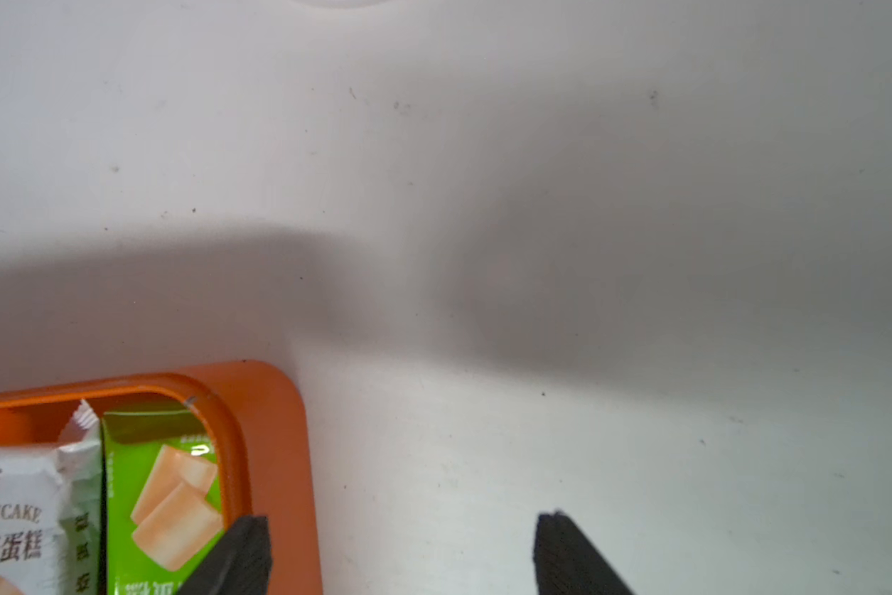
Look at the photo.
- the green cookie packet lateral side: Left
- gripper advance to level with the green cookie packet: 2.3 cm
